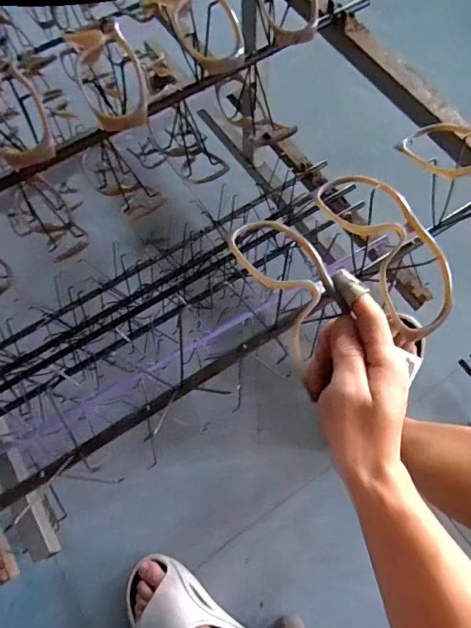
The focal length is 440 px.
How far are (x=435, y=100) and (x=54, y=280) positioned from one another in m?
0.51

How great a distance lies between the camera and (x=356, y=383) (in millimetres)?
277

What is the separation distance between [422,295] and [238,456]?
40.6 cm

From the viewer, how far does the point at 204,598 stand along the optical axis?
0.65 m

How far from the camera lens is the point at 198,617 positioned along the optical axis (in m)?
0.61

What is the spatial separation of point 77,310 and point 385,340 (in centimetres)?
45.6

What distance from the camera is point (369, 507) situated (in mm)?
287

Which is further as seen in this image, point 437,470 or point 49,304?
point 49,304

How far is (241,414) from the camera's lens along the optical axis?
0.77 m

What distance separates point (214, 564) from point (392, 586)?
47.5 cm

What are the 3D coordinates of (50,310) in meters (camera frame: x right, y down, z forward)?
(-0.256, -0.005, 0.601)

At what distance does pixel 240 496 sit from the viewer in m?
0.75

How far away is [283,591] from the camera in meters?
0.69

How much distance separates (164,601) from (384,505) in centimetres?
48.7

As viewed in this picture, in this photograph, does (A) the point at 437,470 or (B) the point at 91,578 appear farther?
(B) the point at 91,578

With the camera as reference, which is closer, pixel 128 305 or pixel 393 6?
pixel 128 305

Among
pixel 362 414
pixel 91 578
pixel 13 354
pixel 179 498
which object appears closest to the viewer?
pixel 362 414

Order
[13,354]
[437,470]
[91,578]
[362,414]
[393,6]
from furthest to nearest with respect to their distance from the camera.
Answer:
[393,6]
[91,578]
[13,354]
[437,470]
[362,414]

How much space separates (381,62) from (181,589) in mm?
736

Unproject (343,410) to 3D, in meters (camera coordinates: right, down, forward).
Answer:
(0.068, 0.061, 0.274)

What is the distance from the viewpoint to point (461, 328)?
32.54 inches

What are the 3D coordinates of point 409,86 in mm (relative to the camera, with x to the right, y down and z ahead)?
(188, -247, 471)

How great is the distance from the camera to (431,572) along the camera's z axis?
0.28m
